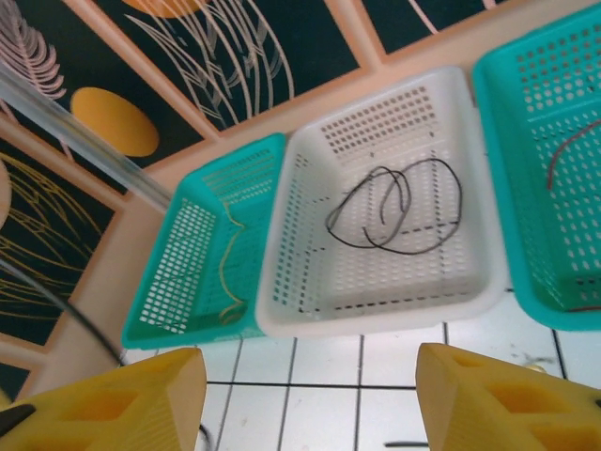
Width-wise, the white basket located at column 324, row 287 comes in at 26.6 cm.
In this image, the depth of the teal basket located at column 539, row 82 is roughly 44.9 cm.
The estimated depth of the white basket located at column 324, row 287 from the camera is 51.0 cm.
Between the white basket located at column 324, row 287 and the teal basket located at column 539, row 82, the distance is 37.2 cm.
